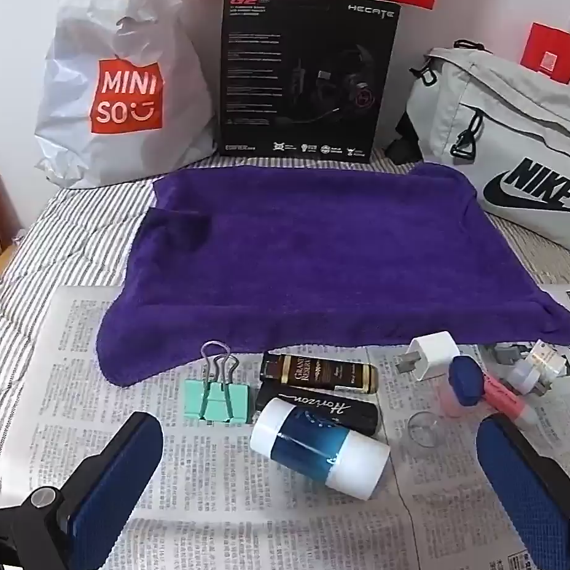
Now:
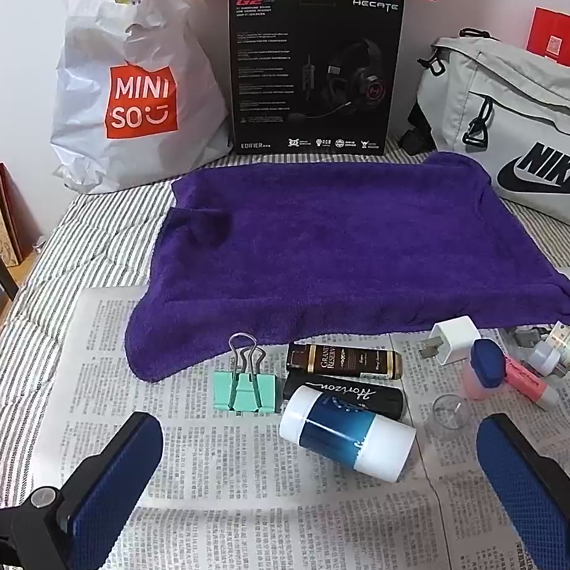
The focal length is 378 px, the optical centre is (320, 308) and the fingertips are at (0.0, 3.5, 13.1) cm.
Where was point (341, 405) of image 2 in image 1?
[314, 420]
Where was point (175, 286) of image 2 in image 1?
[150, 289]
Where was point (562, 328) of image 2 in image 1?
[543, 346]
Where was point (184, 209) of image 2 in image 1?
[164, 209]
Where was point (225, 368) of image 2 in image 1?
[197, 376]
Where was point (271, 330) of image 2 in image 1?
[245, 339]
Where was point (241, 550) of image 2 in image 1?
[209, 564]
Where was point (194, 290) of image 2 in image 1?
[169, 295]
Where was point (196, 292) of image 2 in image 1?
[171, 297]
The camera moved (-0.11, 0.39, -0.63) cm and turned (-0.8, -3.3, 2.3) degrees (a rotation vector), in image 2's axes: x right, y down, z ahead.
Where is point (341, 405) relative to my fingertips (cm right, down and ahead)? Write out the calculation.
Same point in image 1: (314, 420)
Lens distortion: small
Corrected for the turn = (314, 420) rotated by (0.8, 3.3, -2.3) degrees = (340, 414)
Disparity in y = 414 - 405 = 9 px, too small to triangulate
Depth by eye ≈ 21.3 cm
Right of the camera = (x - centre x) × depth / focal length = (341 - 320) × 21.3 / 378 = 1.2 cm
Down from the camera = (y - centre y) × depth / focal length = (405 - 308) × 21.3 / 378 = 5.5 cm
Offset = (right, down, depth) - fingertips = (1.2, 5.5, 21.3) - (0.0, 3.5, 13.1) = (1.2, 2.0, 8.2) cm
Would the fingertips close on that exact spot? no
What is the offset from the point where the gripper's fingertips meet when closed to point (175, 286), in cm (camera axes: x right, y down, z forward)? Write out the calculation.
Same point in image 1: (150, 289)
Lens distortion: too large to triangulate
Depth by eye ≈ 26.8 cm
Right of the camera ≈ -10.9 cm
Down from the camera ≈ -1.7 cm
Offset = (right, down, depth) - fingertips = (-10.9, -1.7, 26.8) - (0.0, 3.5, 13.1) = (-10.9, -5.2, 13.7) cm
Would the fingertips close on that exact spot? no
